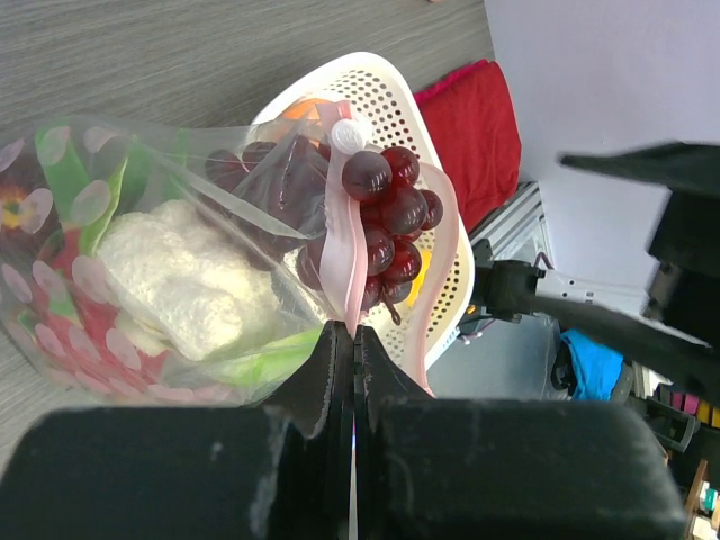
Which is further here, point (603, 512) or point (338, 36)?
point (338, 36)

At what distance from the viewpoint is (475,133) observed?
0.667 m

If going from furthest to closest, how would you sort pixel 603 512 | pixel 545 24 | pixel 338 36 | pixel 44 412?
pixel 545 24 → pixel 338 36 → pixel 44 412 → pixel 603 512

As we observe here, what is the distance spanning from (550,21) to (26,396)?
2.734 ft

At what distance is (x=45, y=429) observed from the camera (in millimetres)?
33

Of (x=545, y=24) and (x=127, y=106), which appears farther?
(x=545, y=24)

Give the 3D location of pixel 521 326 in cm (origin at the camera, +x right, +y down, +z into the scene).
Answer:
(32.5, 11.0, 89.3)

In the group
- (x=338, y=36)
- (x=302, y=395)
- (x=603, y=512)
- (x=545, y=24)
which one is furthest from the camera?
(x=545, y=24)

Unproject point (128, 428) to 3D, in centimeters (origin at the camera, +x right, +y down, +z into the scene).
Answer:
(-1.8, 1.2, 3.3)

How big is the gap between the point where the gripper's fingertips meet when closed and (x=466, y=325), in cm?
63.7

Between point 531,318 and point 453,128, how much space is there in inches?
18.54

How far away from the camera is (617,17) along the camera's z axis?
2.096 feet

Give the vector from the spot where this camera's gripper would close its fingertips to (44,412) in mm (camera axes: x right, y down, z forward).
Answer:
(-261, 98, 215)

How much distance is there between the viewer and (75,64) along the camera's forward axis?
0.357 metres

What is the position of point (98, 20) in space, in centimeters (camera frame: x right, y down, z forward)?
(-21.9, -21.0, 36.5)

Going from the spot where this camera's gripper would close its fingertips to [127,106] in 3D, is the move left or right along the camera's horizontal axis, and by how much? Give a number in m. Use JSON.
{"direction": "left", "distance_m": 0.202}

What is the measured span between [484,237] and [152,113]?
1.811 feet

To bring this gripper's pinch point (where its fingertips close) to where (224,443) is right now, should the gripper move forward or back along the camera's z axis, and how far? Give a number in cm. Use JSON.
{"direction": "back", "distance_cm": 11.7}

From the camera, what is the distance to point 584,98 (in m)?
0.727

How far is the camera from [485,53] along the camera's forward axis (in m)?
0.735

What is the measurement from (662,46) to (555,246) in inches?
16.25

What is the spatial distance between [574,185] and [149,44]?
2.430 ft

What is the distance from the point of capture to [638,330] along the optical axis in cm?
20.0

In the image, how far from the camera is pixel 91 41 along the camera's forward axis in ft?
1.188

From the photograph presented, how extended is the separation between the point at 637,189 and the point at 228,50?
0.701 metres

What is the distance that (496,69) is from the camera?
678 millimetres

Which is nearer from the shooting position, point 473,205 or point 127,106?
point 127,106
